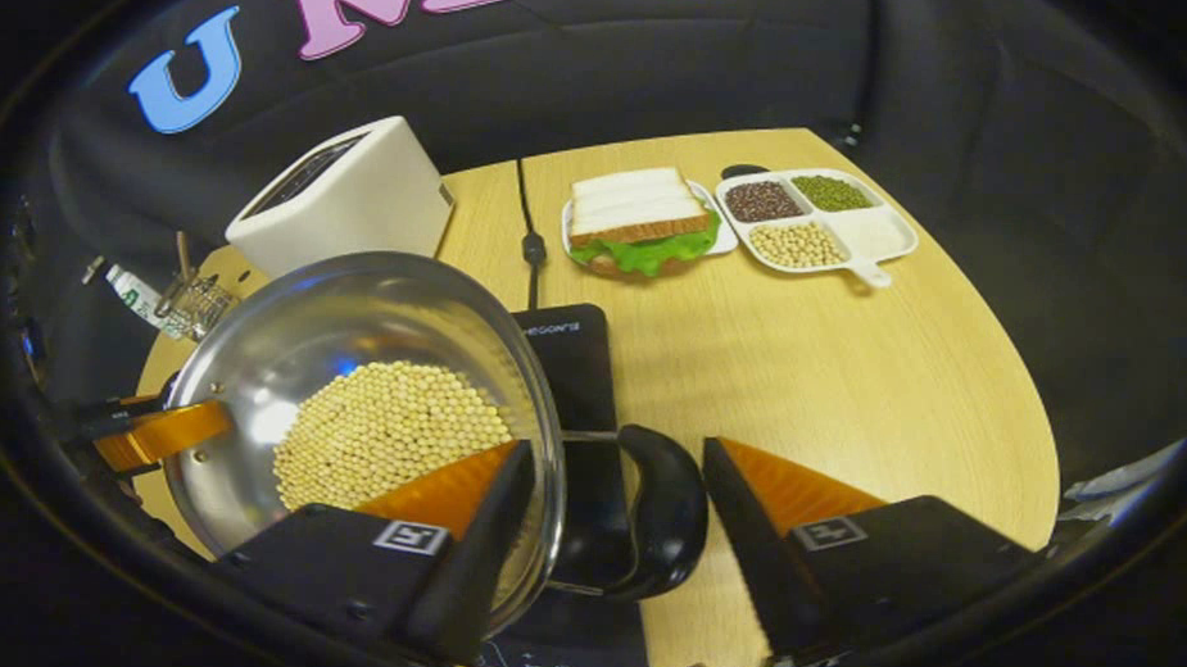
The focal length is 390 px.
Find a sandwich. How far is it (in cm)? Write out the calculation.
Position in the image: (644, 226)
Edge pixels: (570, 227), (719, 218)
Apparent size = √((719 - 570)² + (227 - 218)²) = 149 px
Actual size ≈ 10.9 cm
Depth = focal length · actual size / apparent size = 390 · 10.9 / 149 = 28.5 cm
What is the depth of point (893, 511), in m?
0.062
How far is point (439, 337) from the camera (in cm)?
20.1
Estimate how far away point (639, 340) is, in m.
0.245
